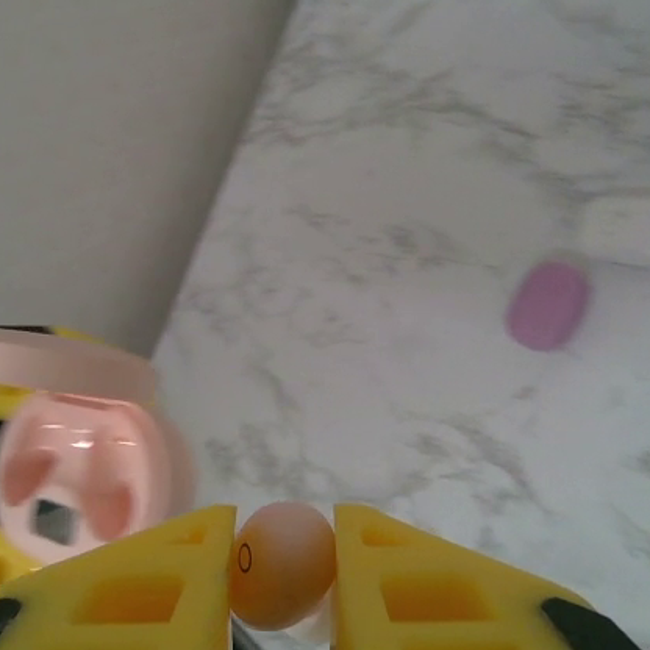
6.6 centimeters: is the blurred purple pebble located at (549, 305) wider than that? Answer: nope
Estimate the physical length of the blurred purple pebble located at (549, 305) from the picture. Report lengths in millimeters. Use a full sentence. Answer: The real-world length of the blurred purple pebble located at (549, 305) comes to approximately 61 millimeters.
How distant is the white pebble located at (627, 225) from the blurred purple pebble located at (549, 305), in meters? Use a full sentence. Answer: Going straight from the blurred purple pebble located at (549, 305) to the white pebble located at (627, 225) covers 0.070 meters.
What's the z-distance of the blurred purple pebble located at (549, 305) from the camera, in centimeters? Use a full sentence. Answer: From where the picture was taken, the blurred purple pebble located at (549, 305) is about 39.9 centimeters away.
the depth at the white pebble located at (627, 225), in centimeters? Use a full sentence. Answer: The camera sees the white pebble located at (627, 225) at a depth of 39.0 centimeters.
